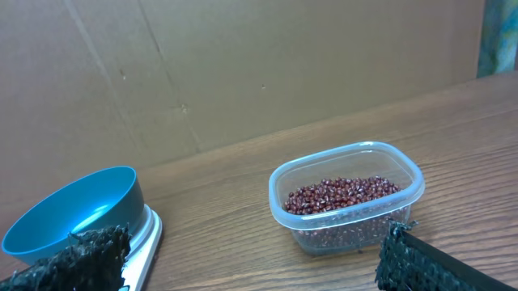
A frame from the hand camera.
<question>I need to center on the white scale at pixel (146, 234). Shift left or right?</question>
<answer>left</answer>
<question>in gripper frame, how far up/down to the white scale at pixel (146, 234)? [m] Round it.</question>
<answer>down by 0.20</answer>
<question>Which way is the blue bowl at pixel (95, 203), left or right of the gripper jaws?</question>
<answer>left</answer>
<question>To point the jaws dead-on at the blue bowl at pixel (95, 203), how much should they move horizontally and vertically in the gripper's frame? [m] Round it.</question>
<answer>left by 0.27, then down by 0.19</answer>
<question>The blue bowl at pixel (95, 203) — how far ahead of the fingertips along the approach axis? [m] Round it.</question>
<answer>0.27</answer>
